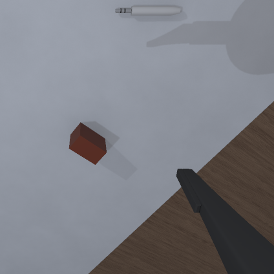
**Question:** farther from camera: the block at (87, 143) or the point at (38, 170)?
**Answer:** the point at (38, 170)

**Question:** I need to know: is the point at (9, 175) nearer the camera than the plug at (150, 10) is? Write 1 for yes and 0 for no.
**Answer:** 0

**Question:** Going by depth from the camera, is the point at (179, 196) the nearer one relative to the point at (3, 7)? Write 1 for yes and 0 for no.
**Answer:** 0

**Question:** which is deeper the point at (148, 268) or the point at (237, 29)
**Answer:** the point at (148, 268)

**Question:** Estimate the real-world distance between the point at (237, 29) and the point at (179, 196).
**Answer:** about 115.3 cm

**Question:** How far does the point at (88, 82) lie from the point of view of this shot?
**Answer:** about 26.8 cm

